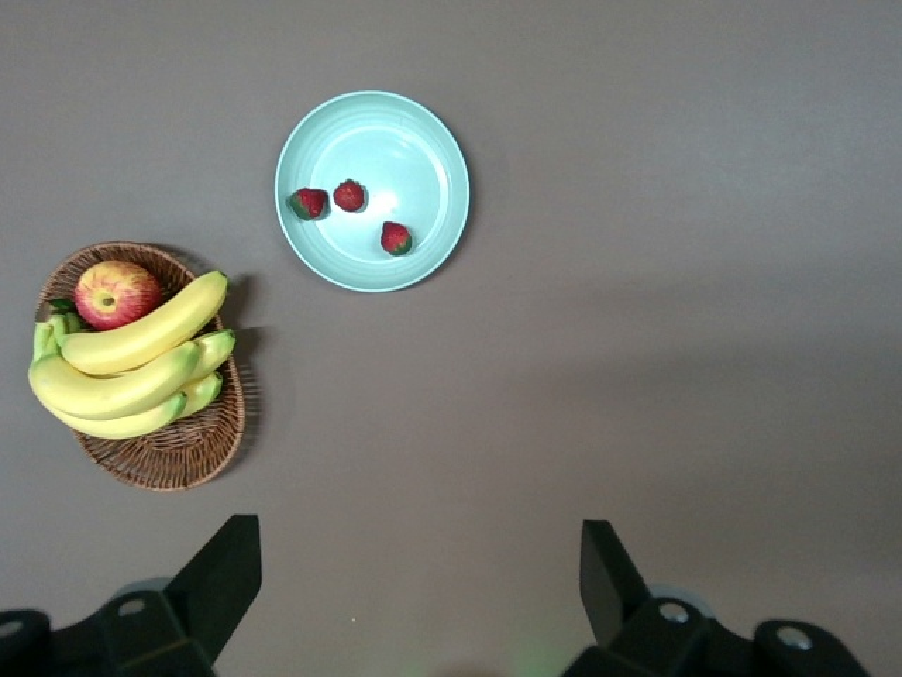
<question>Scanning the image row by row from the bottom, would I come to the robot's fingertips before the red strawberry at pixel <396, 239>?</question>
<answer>Yes.</answer>
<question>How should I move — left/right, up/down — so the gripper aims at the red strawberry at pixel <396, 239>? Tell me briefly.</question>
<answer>Adjust 49 millimeters to the left and 134 millimeters up.</answer>
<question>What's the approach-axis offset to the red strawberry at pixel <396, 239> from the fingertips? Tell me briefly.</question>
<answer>399 millimeters or so.</answer>
